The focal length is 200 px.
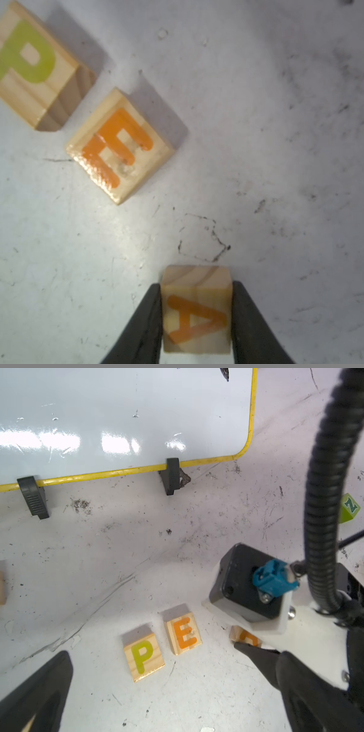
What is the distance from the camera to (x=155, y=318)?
0.261ft

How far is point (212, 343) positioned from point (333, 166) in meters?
0.088

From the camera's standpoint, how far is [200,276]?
9.1 centimetres

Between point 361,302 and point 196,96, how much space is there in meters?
0.119

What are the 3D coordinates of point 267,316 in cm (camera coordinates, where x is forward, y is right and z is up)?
(9.9, 4.3, -6.2)

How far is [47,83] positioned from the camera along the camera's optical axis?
0.076 m

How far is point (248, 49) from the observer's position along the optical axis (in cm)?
8.0

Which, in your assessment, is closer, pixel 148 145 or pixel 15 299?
pixel 148 145

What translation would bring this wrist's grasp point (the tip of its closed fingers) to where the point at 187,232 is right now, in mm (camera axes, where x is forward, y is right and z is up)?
(0, -4, 27)

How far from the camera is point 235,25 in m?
0.079

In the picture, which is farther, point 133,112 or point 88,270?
point 88,270

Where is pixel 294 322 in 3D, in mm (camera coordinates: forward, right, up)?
(98, 56, -64)

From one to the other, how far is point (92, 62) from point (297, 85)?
8.6 cm

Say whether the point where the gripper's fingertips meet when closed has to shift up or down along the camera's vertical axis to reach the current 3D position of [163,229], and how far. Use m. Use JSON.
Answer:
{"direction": "up", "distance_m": 0.028}

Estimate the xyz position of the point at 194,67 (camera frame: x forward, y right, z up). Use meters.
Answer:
(0.084, 0.005, 0.044)

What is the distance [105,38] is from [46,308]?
4.88 inches

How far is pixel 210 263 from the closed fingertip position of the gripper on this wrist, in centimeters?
1.5

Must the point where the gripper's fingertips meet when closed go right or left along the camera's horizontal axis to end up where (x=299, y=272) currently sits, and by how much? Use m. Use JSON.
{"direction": "right", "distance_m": 0.049}

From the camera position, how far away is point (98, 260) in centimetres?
10.3

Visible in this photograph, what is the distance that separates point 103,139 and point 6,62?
0.042 metres

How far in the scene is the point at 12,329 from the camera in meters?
0.114

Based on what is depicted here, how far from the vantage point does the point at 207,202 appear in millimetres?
93

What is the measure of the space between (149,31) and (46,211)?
0.088 meters

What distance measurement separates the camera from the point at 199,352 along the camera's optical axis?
0.291 ft
